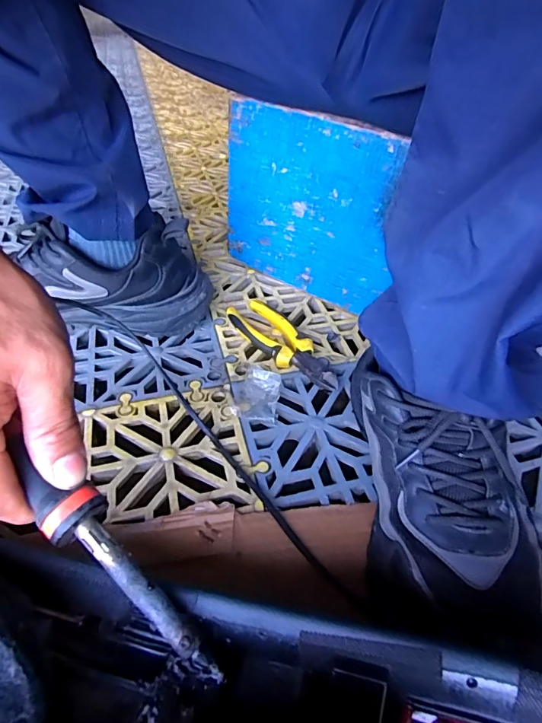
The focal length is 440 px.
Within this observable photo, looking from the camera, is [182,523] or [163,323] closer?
[182,523]

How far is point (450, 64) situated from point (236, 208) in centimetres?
40.1

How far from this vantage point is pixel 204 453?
1.235ft

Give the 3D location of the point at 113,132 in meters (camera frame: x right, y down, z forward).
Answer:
(-0.144, -0.208, 0.396)

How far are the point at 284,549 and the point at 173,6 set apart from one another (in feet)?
1.378

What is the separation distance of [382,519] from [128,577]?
162 millimetres

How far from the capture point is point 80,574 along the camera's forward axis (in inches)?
8.97

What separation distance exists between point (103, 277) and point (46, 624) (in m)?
0.306

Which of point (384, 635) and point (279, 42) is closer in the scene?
point (384, 635)

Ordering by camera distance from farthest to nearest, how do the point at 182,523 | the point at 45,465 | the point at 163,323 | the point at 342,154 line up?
1. the point at 163,323
2. the point at 342,154
3. the point at 182,523
4. the point at 45,465

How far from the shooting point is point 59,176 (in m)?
0.368

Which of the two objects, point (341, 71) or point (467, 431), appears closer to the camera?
point (467, 431)

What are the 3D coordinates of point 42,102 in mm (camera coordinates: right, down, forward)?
(-186, -211, 355)

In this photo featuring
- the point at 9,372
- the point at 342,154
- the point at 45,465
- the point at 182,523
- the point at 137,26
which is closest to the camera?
the point at 9,372

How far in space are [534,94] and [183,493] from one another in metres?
0.320

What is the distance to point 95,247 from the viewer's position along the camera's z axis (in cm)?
41.6

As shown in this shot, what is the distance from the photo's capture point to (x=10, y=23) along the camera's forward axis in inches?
12.86

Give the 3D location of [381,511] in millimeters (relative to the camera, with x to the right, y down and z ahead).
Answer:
(73, 99, 288)

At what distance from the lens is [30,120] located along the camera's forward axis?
36.1 centimetres

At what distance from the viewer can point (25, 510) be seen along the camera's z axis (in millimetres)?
207

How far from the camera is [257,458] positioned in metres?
0.369

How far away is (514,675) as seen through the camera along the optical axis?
0.178m

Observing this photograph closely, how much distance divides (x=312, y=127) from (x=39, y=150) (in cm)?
25.0
